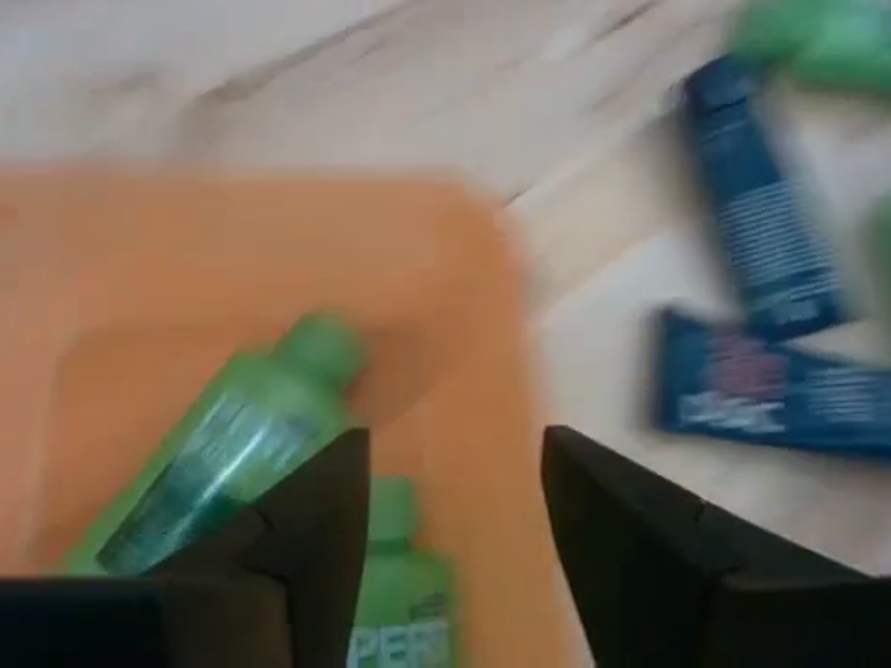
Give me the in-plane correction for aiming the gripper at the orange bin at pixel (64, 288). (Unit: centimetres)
left 11.5 centimeters, up 0.8 centimeters
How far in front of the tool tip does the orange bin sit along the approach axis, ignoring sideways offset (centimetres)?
7.8 centimeters
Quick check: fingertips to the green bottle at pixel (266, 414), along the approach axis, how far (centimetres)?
3.5 centimeters
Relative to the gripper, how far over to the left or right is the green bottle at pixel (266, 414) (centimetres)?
left 4.5 centimeters
